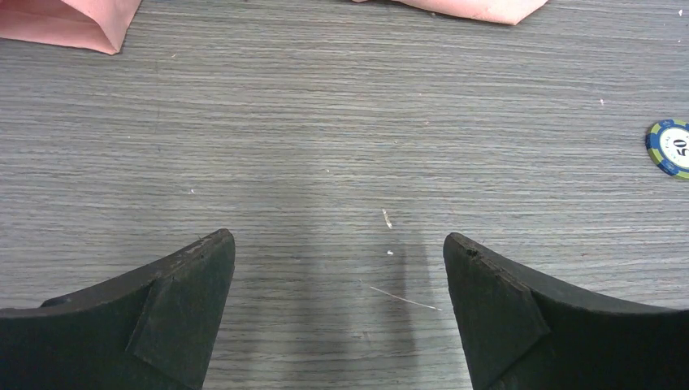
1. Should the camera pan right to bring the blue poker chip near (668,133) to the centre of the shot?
yes
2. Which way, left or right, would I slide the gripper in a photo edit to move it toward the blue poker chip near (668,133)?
right
